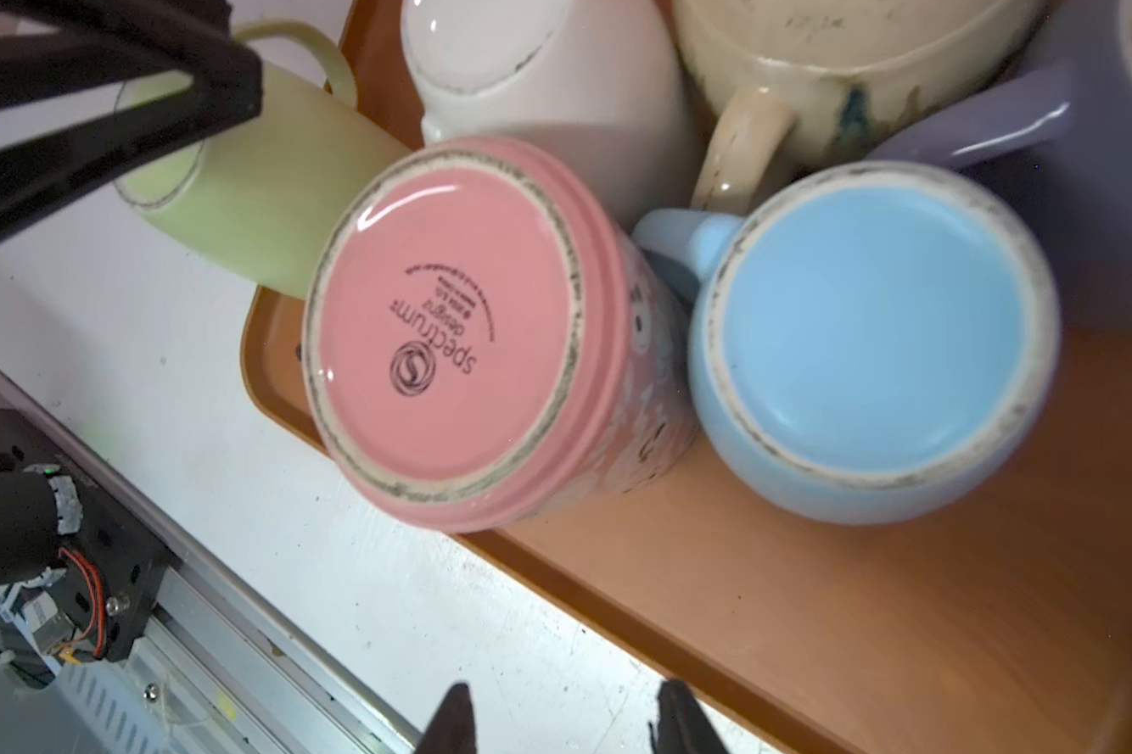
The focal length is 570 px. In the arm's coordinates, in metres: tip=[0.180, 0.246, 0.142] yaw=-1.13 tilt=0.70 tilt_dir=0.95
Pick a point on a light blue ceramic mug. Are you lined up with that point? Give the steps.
Light blue ceramic mug: at (877, 339)
Spot straight below the gripper: (694, 579)
Error right in the picture ≈ 0.053 m
Error up in the picture ≈ 0.061 m
Picture right, in the arm's axes = (cos(yaw), sin(yaw)) = (cos(-1.13), sin(-1.13)) = (0.427, -0.904)
Picture up, in the arm's axes = (-sin(yaw), cos(yaw)) = (0.904, 0.427)
Move = error right × picture right + error up × picture up = 0.053 × (0.427, -0.904) + 0.061 × (0.904, 0.427) = (0.078, -0.022) m
Goal = tip + move = (0.180, 0.246) + (0.078, -0.022) = (0.258, 0.224) m
Length of the move = √(0.078² + (-0.022)²) = 0.081 m
Lined up (within 0.02 m)? 0.081 ≥ 0.02, so no
